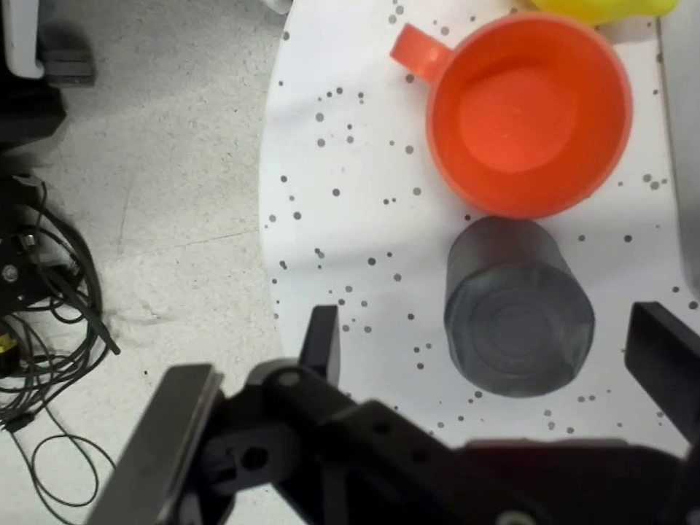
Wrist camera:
Input: Point to a red cup, then give the depth in cm. If something is missing from the image, reply "N/A".
Output: (520,124), 18 centimetres
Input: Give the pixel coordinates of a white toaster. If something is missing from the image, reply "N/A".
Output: N/A
